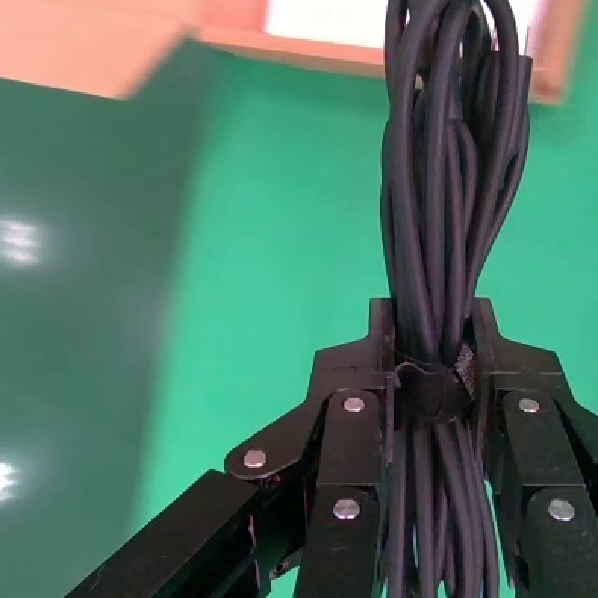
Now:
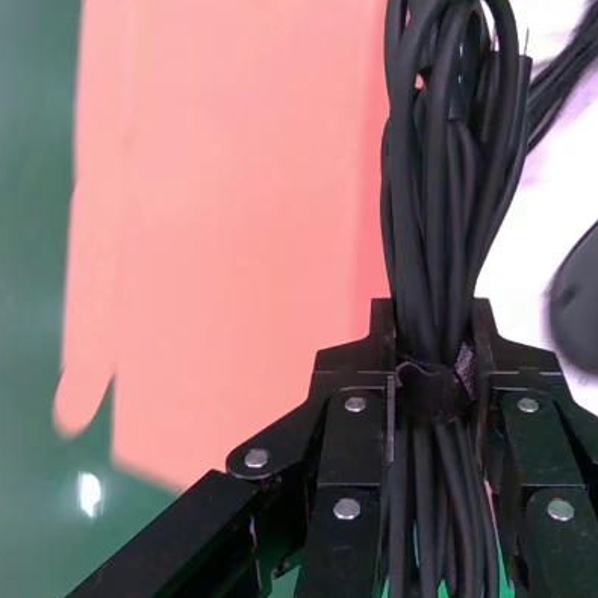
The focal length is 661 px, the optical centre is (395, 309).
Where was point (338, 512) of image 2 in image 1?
on the gripper
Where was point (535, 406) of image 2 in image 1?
on the gripper
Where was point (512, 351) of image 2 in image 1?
on the gripper
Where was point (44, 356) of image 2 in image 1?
out of view
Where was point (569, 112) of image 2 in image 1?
out of view
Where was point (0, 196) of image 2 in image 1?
out of view
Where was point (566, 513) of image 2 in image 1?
on the gripper
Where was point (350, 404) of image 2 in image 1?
on the gripper
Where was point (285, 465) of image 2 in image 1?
on the gripper
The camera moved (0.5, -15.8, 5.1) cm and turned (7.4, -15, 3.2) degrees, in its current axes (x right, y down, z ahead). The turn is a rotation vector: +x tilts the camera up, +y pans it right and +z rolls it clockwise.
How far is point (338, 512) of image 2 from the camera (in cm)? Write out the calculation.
In image 1: it moves with the camera, so can't triangulate
Depth by eye ≈ 9.6 cm
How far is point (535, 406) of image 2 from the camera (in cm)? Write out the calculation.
In image 1: it moves with the camera, so can't triangulate
Depth by eye ≈ 12.3 cm
